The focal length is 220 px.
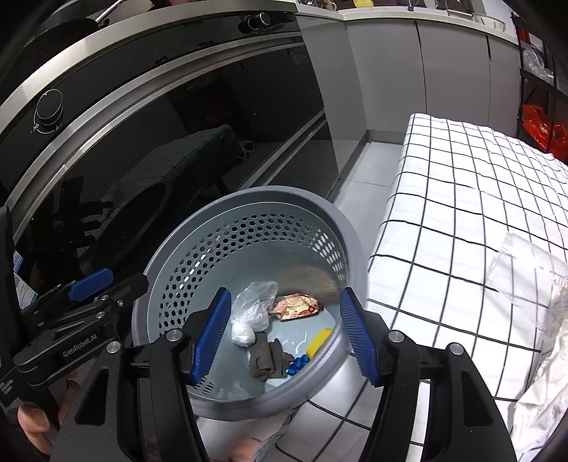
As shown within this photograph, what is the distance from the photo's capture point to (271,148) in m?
0.489

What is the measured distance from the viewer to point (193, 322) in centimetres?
8.5

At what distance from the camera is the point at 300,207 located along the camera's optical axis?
0.255 m

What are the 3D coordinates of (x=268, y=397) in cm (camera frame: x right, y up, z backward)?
(-1.2, -10.4, -12.0)

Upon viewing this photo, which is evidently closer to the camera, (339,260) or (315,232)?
(339,260)

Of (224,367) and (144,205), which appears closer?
(144,205)

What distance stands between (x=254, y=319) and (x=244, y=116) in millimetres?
405

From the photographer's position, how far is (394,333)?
0.074 metres

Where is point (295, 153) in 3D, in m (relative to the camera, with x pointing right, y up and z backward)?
(0.029, 0.248, -0.572)

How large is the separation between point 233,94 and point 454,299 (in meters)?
0.469

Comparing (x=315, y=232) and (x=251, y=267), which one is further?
(x=251, y=267)

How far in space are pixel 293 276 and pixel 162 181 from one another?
277 millimetres

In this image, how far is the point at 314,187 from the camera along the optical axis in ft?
2.335

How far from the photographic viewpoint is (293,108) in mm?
509

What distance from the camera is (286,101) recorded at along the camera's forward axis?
48.2 cm

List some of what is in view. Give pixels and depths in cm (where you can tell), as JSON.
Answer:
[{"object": "black grid", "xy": [462, 199], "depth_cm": 19.7}, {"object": "small blue scrap", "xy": [298, 364]}, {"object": "printed snack wrapper", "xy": [296, 306], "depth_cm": 41.9}, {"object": "glossy black oven door", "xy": [149, 142], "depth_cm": 25.8}, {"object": "crumpled clear plastic bag", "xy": [253, 306]}, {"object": "dark grey rag", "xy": [268, 359], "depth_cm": 34.9}]

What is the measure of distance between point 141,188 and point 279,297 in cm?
32.1

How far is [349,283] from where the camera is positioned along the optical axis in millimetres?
159
